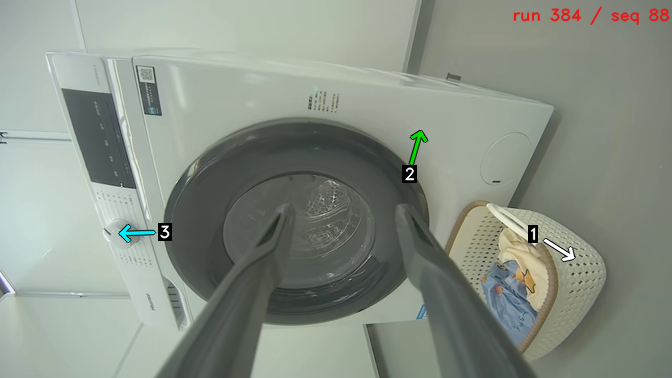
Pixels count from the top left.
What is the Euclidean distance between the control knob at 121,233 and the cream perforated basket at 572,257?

27.7 inches

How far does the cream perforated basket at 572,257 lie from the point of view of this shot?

13.5 inches

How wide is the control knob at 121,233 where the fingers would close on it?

2.1 inches

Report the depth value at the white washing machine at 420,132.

16.7 inches

